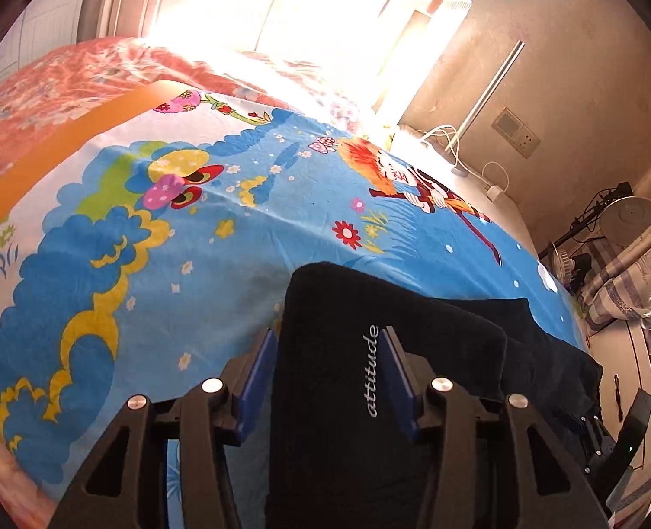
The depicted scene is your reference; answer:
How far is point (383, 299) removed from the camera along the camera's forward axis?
187 millimetres

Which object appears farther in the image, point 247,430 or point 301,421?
point 301,421

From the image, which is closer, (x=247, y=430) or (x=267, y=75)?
(x=247, y=430)

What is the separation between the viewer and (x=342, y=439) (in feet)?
0.465

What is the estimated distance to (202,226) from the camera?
235 mm

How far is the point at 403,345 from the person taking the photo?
181 millimetres

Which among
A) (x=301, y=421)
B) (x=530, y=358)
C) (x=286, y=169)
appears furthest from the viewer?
(x=286, y=169)

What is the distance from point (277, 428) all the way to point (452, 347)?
0.475 ft

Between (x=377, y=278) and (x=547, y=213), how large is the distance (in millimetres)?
1007

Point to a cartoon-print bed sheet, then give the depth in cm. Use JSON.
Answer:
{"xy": [165, 253], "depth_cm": 20.6}

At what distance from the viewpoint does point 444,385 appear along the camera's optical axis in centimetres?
7.2

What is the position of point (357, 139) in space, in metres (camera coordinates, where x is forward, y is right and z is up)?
(0.442, 0.056, 0.224)

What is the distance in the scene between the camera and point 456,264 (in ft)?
1.083

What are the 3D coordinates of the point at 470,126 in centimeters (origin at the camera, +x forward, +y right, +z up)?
(67.7, 45.8, 43.9)

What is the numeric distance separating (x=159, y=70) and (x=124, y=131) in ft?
1.203

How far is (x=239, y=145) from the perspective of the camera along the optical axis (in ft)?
1.108

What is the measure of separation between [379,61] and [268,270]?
73.4cm

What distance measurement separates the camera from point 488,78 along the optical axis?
1.781ft
